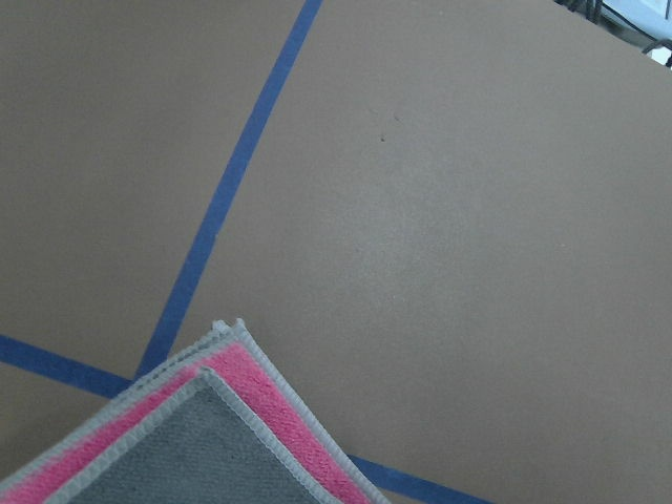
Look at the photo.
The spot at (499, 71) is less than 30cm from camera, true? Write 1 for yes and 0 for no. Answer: 0
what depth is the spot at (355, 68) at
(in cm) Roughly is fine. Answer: 31cm
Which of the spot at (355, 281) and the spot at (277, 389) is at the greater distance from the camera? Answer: the spot at (355, 281)
